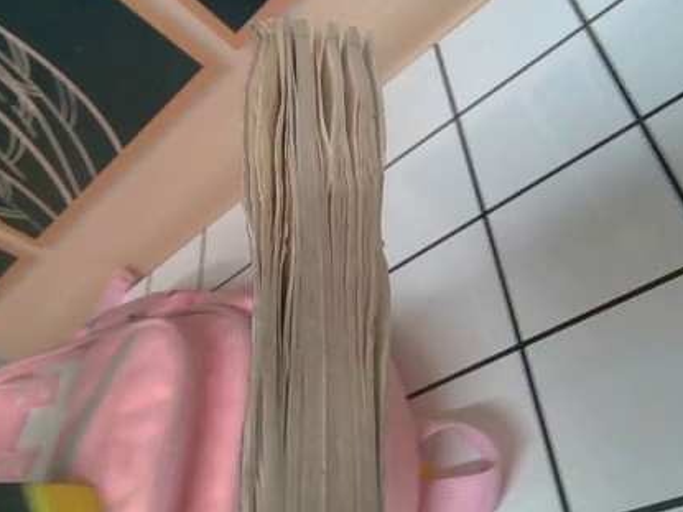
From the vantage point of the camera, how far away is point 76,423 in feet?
1.185

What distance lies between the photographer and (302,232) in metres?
0.069

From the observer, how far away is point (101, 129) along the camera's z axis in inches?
24.57

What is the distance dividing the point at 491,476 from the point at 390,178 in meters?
0.254

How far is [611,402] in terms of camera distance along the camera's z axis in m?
0.305

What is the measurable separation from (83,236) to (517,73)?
19.61 inches

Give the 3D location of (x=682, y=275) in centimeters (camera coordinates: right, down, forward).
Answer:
(15.9, 1.0, 31.4)

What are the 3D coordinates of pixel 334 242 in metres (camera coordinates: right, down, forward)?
(-0.001, -0.001, 0.070)

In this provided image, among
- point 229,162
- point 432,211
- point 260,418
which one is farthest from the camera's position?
point 229,162

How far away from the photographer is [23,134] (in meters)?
0.623

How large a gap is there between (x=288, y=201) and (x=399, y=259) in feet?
1.268

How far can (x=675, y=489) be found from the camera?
10.59 inches

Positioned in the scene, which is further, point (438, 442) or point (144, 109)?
point (144, 109)

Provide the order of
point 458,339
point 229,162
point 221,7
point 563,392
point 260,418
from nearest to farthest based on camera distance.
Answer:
1. point 260,418
2. point 563,392
3. point 458,339
4. point 221,7
5. point 229,162

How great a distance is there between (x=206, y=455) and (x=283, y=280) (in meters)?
0.286

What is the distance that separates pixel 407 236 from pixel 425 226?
0.62 inches

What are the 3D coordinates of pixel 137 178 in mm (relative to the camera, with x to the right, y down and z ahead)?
(-212, -80, 668)

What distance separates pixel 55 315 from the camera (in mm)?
818

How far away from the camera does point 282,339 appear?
0.065 metres

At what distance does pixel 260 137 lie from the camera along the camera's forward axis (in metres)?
0.076

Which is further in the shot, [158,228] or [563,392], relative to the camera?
[158,228]

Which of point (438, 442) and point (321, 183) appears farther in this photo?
point (438, 442)
